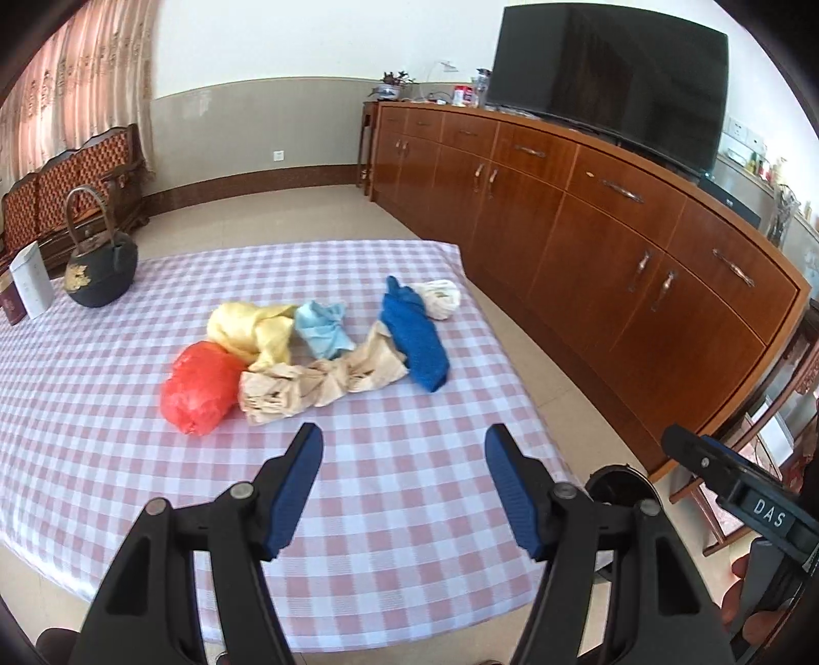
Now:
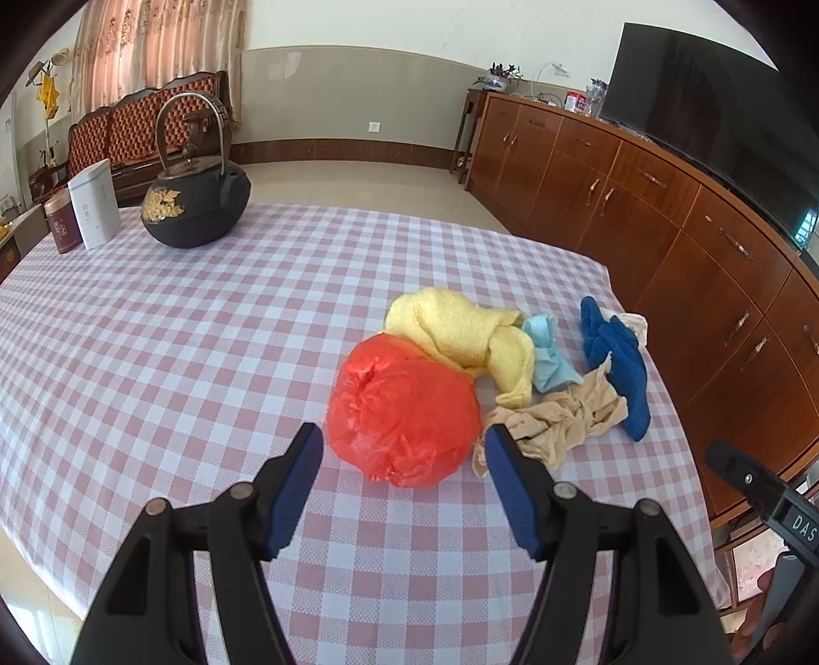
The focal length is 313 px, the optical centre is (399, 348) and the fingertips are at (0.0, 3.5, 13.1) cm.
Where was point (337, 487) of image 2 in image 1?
[173, 444]
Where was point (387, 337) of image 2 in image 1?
[204, 343]
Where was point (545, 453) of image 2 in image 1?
[279, 402]
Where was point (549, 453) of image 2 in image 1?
[282, 402]
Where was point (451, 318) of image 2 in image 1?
[234, 320]
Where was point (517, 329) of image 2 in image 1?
[282, 317]
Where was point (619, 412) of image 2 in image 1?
[385, 368]
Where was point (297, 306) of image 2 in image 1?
[164, 335]
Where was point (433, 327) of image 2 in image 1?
[226, 329]
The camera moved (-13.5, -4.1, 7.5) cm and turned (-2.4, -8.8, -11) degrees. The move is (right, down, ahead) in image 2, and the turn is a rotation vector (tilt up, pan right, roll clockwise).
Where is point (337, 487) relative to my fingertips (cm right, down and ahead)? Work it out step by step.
Match in image 1: (173, 444)
Lens distortion: too large to triangulate
Estimated depth ~ 16.1 cm
Right of the camera ~ -3.5 cm
Down from the camera ~ 7.8 cm
From the fingertips = (right, down, depth) - fingertips = (-3.5, 7.8, 16.1) - (0.0, 3.5, 13.1) = (-3.5, 4.3, 3.0) cm
Is that point where the fingertips would close? no
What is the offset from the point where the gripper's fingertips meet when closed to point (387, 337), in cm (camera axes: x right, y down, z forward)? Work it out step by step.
Match in image 1: (204, 343)
Lens distortion: too large to triangulate
Estimated depth ~ 19.6 cm
Right of the camera = (x - centre x) * depth / focal length = (387 - 399) * 19.6 / 313 = -0.8 cm
Down from the camera = (y - centre y) * depth / focal length = (337 - 348) * 19.6 / 313 = -0.7 cm
From the fingertips = (right, down, depth) - fingertips = (-0.8, -0.7, 19.6) - (0.0, 3.5, 13.1) = (-0.8, -4.2, 6.5) cm
Is that point where the fingertips would close? no
